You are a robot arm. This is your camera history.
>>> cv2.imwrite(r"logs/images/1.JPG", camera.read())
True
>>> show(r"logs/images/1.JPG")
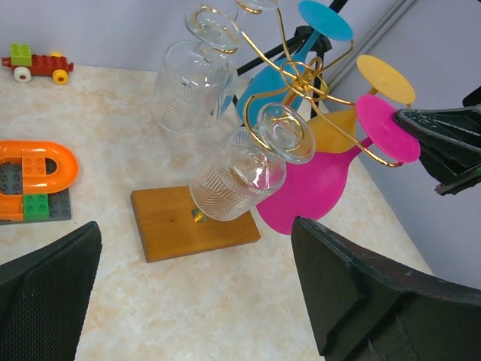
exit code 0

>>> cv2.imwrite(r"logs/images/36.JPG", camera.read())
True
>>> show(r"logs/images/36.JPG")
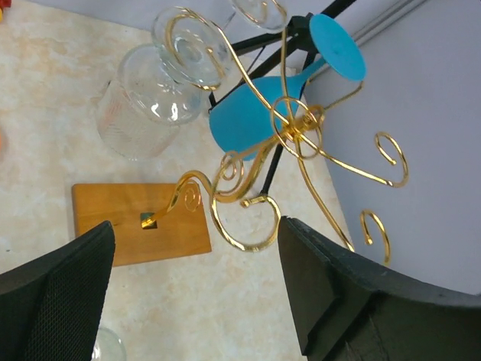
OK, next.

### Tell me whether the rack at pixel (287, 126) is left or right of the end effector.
right

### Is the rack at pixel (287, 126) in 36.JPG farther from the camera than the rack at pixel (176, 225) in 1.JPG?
no

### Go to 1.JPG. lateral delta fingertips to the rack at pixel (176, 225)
39 mm to the left

